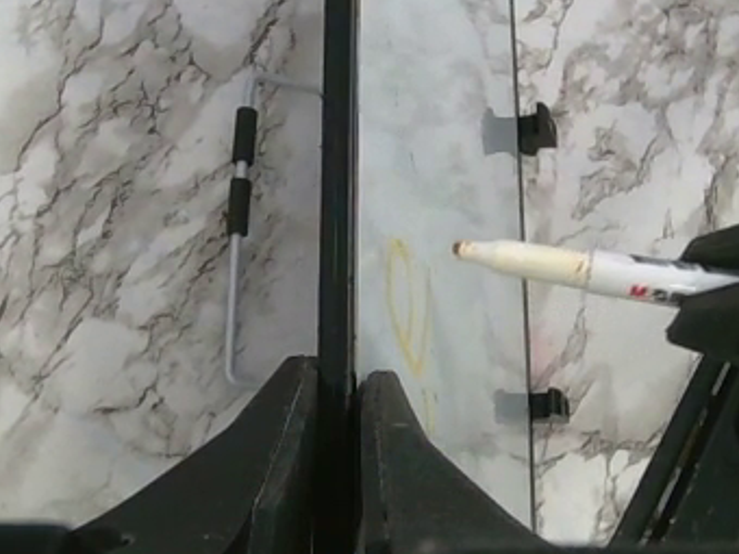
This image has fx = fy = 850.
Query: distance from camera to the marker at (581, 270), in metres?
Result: 0.185 metres
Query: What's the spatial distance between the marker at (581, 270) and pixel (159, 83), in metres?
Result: 0.274 metres
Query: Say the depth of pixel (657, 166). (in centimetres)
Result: 52.4 centimetres
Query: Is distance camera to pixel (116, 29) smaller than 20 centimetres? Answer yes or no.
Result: No
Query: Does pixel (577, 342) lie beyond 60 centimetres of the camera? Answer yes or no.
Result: No
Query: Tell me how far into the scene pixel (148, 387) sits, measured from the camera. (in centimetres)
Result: 36.5 centimetres
